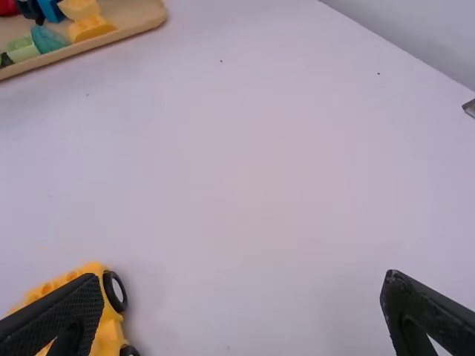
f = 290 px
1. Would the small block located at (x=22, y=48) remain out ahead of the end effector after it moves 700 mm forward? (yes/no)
no
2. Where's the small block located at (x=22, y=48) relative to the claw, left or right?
left
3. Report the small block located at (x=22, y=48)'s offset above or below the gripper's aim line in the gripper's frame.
65 mm up
